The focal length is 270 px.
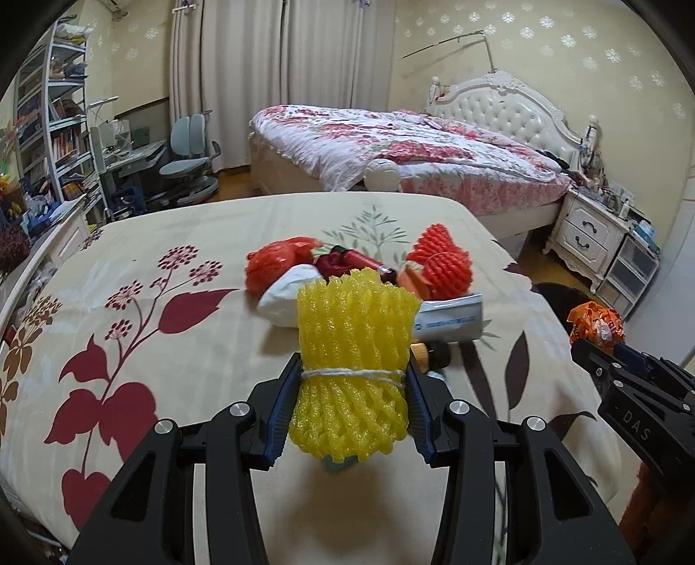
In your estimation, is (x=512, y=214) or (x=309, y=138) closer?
(x=309, y=138)

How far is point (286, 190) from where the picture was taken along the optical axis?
1.34m

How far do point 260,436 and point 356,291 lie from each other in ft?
0.20

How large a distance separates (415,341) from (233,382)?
0.14 meters

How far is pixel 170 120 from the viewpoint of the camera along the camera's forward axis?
5.700ft

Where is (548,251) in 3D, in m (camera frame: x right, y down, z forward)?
(1.487, -0.302, 1.568)

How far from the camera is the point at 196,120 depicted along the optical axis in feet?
5.47

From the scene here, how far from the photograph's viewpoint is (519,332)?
0.22 metres

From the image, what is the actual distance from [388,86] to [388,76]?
14.2 cm

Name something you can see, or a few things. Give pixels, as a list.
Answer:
- yellow net (354, 347)

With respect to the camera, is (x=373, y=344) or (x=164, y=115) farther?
(x=164, y=115)

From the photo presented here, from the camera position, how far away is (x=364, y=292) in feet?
0.33

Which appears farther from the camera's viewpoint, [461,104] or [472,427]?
[461,104]

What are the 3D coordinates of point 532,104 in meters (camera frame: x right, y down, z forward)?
(1.563, -1.597, 1.424)

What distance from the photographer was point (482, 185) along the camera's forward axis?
84.8 centimetres

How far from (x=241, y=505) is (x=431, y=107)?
3.35 meters

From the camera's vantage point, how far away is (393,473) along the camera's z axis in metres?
0.13

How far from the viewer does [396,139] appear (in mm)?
842
